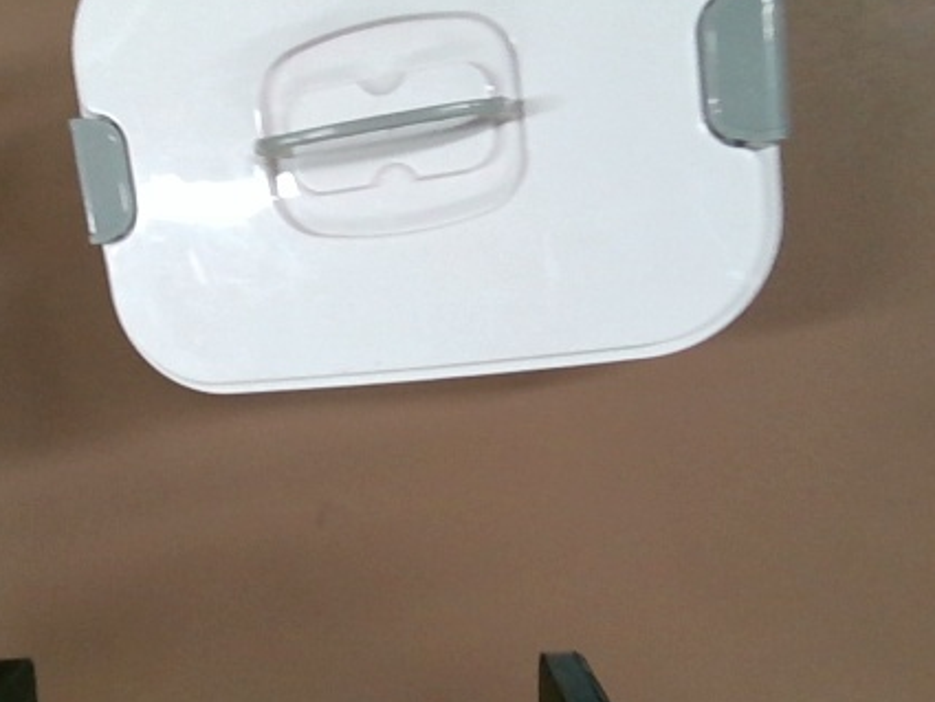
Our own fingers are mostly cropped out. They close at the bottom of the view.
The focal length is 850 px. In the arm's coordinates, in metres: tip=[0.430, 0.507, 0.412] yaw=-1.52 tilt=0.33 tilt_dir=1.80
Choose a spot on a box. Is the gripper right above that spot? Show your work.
Box: at (427, 117)
Going straight down, the gripper lands at: (525, 347)
Offset right in the picture ≈ -0.023 m
Offset up in the picture ≈ 0.126 m
Picture right, in the arm's axes = (cos(yaw), sin(yaw)) = (cos(-1.52), sin(-1.52)) = (0.051, -0.999)
Picture up, in the arm's axes = (-sin(yaw), cos(yaw)) = (0.999, 0.051)
Move = offset right × picture right + offset up × picture up = -0.023 × (0.051, -0.999) + 0.126 × (0.999, 0.051) = (0.125, 0.029) m
New position = tip + move = (0.430, 0.507) + (0.125, 0.029) = (0.555, 0.536) m
Length of the move = √(0.125² + 0.029²) = 0.128 m
Lined up (within 0.02 m)? 0.128 ≥ 0.02, so no
